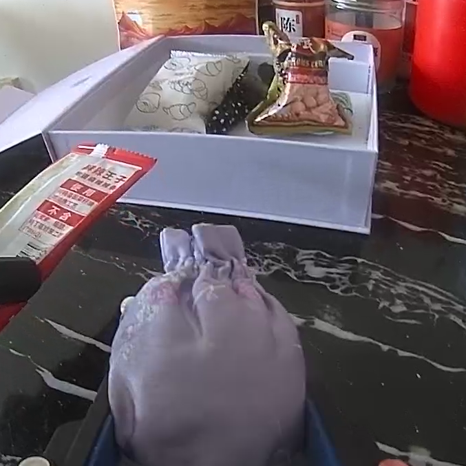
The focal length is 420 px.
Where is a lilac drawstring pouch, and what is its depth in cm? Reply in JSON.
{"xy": [208, 368], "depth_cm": 9.9}
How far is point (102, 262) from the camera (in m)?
0.265
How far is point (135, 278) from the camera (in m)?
0.253
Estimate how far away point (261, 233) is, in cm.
26.8
